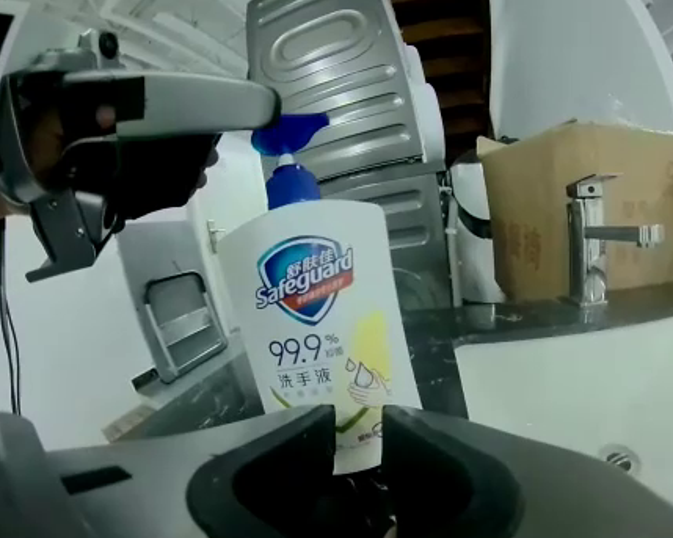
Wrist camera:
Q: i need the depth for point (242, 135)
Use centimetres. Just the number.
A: 277.3
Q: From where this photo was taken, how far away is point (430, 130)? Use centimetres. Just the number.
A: 56.1
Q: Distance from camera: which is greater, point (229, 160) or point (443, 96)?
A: point (229, 160)
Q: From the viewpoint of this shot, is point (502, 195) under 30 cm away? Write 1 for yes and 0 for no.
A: 0
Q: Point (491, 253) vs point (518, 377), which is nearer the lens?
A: point (518, 377)
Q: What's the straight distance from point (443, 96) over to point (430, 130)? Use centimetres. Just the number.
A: 153.0
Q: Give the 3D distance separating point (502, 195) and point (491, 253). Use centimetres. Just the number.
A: 62.6
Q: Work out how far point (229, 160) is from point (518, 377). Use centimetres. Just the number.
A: 309.5
